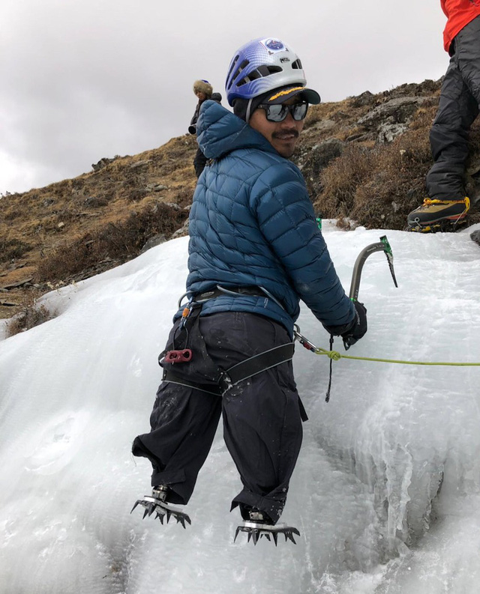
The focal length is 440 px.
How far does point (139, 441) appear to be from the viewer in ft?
5.62

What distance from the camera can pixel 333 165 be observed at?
5.68m

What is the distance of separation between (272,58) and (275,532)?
1826 millimetres

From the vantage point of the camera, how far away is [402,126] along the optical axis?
6273mm

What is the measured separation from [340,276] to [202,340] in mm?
1279

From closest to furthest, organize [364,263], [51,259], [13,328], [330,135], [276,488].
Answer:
1. [276,488]
2. [364,263]
3. [13,328]
4. [51,259]
5. [330,135]

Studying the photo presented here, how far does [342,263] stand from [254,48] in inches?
53.9

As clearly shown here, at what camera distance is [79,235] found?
10531mm

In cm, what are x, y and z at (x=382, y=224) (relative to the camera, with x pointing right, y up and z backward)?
(131, 67, -405)

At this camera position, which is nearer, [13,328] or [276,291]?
[276,291]

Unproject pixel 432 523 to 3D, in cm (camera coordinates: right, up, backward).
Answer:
(78, -92, -178)

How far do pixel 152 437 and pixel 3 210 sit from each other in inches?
775

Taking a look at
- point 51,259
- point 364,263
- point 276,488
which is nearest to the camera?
point 276,488

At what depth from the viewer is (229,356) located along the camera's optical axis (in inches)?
65.5

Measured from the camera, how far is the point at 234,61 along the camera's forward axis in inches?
76.4

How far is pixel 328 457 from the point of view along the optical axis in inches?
80.4

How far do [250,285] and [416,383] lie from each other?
0.90 m

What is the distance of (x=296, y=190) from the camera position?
171cm

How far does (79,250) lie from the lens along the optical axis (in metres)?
8.48

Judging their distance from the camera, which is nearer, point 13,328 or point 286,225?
point 286,225

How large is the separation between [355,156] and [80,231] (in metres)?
9.61

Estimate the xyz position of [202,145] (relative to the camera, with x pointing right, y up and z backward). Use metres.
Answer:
(-0.16, 0.66, -1.91)

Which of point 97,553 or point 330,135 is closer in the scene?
point 97,553
